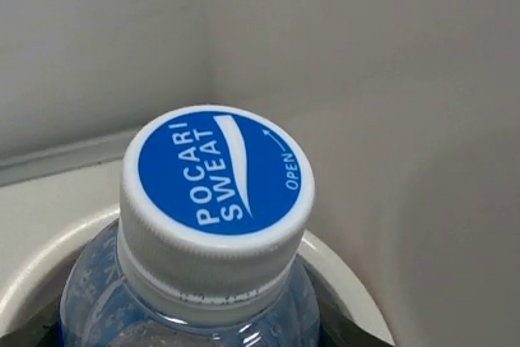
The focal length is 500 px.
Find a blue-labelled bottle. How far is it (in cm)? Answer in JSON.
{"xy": [190, 313], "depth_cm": 8.9}
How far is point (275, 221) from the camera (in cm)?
7.7
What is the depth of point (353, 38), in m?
0.28
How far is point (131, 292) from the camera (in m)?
0.09
